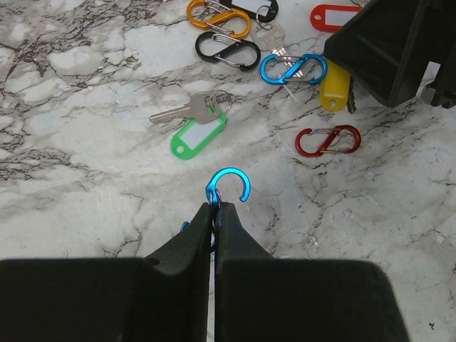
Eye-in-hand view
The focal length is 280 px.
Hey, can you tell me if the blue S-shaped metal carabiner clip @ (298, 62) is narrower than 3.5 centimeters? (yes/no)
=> yes
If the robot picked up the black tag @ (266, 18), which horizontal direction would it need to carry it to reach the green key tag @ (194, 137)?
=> left
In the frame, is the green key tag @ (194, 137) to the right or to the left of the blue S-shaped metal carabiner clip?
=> left
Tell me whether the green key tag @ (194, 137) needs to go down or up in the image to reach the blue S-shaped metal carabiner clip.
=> up
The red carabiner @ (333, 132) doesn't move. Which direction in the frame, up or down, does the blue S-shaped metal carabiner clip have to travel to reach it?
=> down
